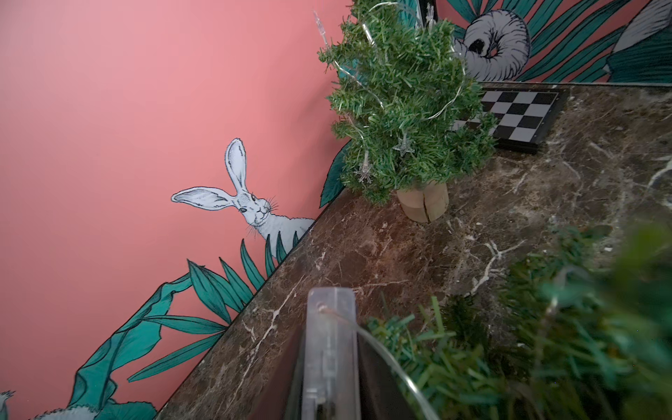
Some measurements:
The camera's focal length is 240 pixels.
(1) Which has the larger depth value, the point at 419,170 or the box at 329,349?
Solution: It would be the point at 419,170.
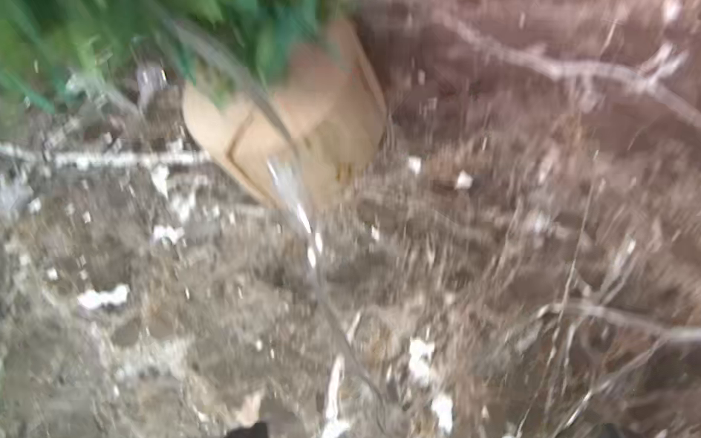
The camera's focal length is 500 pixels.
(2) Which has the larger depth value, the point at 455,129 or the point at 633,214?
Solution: It would be the point at 455,129.
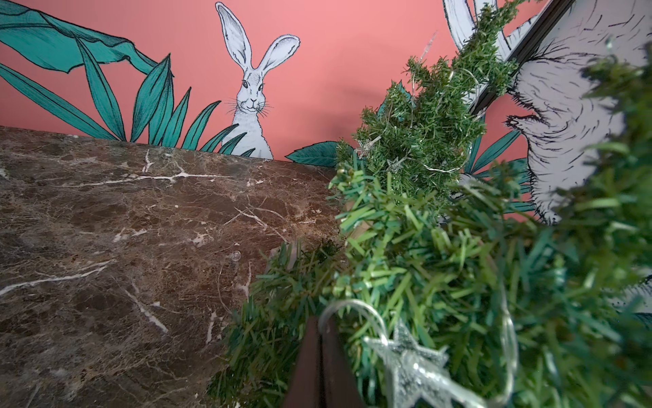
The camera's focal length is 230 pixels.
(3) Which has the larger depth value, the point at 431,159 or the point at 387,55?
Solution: It would be the point at 387,55.
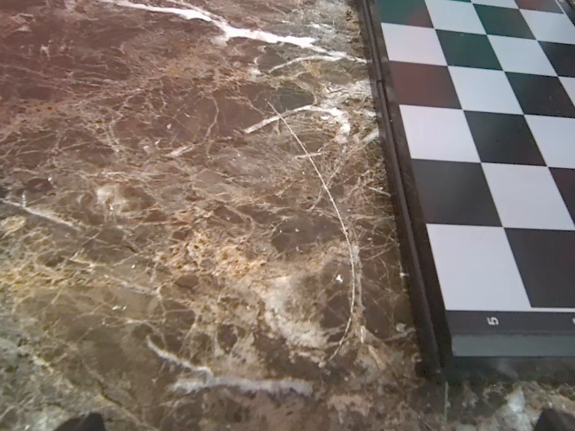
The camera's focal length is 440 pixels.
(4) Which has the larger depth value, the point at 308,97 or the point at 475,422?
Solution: It would be the point at 308,97.
